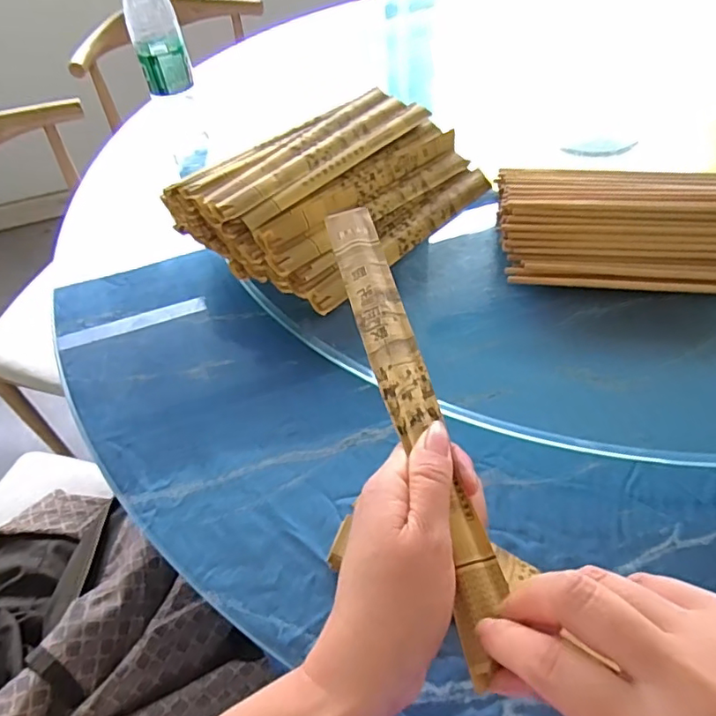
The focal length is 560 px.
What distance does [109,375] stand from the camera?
530 millimetres

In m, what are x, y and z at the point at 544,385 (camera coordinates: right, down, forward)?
(0.162, 0.024, 0.485)

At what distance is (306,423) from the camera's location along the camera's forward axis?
48.8 cm

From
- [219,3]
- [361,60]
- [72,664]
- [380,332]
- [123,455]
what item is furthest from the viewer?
[361,60]

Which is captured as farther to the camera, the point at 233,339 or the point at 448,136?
the point at 448,136

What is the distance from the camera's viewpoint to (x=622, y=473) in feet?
1.409

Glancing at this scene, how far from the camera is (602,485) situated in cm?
42.5

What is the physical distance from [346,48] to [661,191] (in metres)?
1.466

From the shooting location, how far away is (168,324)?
1.890 ft

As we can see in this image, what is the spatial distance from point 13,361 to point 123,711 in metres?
0.696

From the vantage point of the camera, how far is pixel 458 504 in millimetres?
257

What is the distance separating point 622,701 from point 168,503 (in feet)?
1.170

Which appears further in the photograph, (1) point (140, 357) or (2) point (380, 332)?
(1) point (140, 357)

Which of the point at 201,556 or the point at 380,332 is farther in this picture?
the point at 201,556

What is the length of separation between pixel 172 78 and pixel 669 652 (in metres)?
0.820

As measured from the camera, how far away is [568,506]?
420 millimetres

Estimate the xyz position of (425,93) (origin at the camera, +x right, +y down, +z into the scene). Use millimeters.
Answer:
(213, -834, 1768)

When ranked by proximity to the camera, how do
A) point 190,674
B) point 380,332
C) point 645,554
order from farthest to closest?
point 190,674
point 645,554
point 380,332

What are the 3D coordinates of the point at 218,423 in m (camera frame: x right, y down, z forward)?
(-0.123, 0.058, 0.491)

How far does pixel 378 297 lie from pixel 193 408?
259 mm

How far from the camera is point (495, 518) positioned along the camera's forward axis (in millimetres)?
417

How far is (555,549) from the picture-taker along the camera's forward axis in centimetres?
39.9

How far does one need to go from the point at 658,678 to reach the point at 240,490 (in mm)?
330
